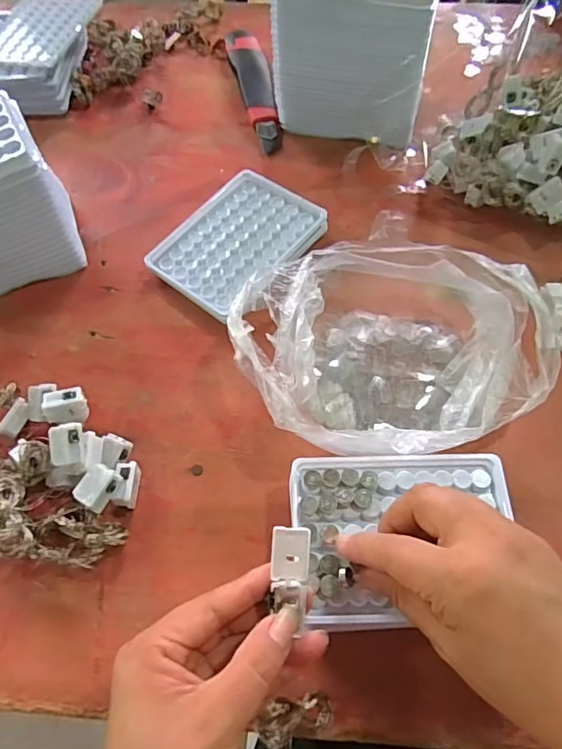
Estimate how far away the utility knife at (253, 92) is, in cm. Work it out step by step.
Edge pixels: (236, 30), (279, 149)
Physical span parallel to the image plane ≈ 13.2 cm
Span in pixels = sqrt((279 - 236)^2 + (149 - 30)^2) = 127 px
Focal length ≈ 520 px
Distance = focal length * physical span / span in pixels = 520 * 13.2 / 127 = 54.0 cm
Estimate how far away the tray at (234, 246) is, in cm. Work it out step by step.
Edge pixels: (181, 294), (294, 193)
Physical span parallel to the image plane ≈ 12.8 cm
Span in pixels = sqrt((294 - 181)^2 + (294 - 193)^2) = 152 px
Distance = focal length * physical span / span in pixels = 520 * 12.8 / 152 = 43.8 cm
